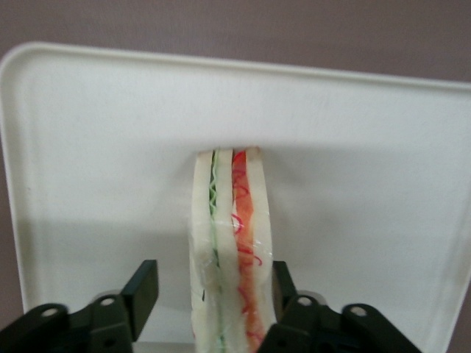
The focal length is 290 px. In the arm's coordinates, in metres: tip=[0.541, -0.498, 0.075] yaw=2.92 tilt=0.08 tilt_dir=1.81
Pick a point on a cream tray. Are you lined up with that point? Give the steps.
Cream tray: at (110, 118)
Going straight down, the gripper lands at: (216, 271)
Error right in the picture ≈ -0.077 m
Error up in the picture ≈ 0.085 m
Picture right, in the arm's axes = (cos(yaw), sin(yaw)) = (cos(2.92), sin(2.92)) = (-0.976, 0.220)
Picture up, in the arm's axes = (-sin(yaw), cos(yaw)) = (-0.220, -0.976)
Move = error right × picture right + error up × picture up = -0.077 × (-0.976, 0.220) + 0.085 × (-0.220, -0.976) = (0.056, -0.100) m
Goal = tip + move = (0.541, -0.498) + (0.056, -0.100) = (0.597, -0.598) m
Distance to move = √(0.056² + (-0.100)²) = 0.115 m
Lined up (within 0.02 m)? 0.115 ≥ 0.02, so no
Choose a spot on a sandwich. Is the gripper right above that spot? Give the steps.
Sandwich: at (232, 243)
Going straight down, the gripper lands at: (216, 271)
Error right in the picture ≈ 0.010 m
Error up in the picture ≈ 0.021 m
Picture right, in the arm's axes = (cos(yaw), sin(yaw)) = (cos(2.92), sin(2.92)) = (-0.976, 0.220)
Picture up, in the arm's axes = (-sin(yaw), cos(yaw)) = (-0.220, -0.976)
Move = error right × picture right + error up × picture up = 0.010 × (-0.976, 0.220) + 0.021 × (-0.220, -0.976) = (-0.014, -0.018) m
Goal = tip + move = (0.541, -0.498) + (-0.014, -0.018) = (0.527, -0.516) m
Distance to move = √((-0.014)² + (-0.018)²) = 0.023 m
Lined up (within 0.02 m)? 0.023 ≥ 0.02, so no
